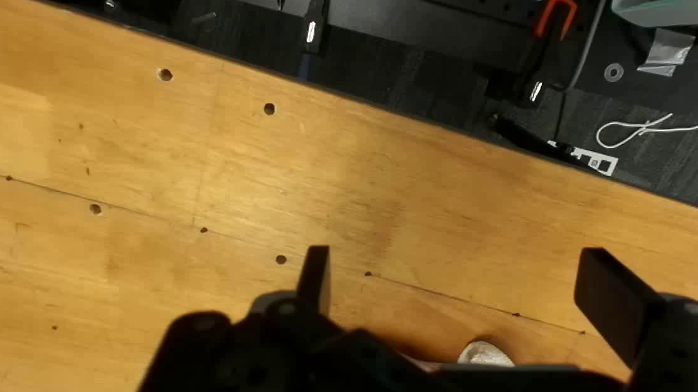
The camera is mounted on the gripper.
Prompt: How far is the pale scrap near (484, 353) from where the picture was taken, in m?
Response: 0.415 m

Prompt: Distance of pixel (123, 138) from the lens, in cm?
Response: 37.1 cm

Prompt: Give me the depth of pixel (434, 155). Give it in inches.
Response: 14.5 in

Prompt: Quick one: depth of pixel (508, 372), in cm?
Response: 9.4 cm

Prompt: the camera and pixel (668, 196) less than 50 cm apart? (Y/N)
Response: Y

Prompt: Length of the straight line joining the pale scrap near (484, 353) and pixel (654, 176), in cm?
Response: 122.7 cm

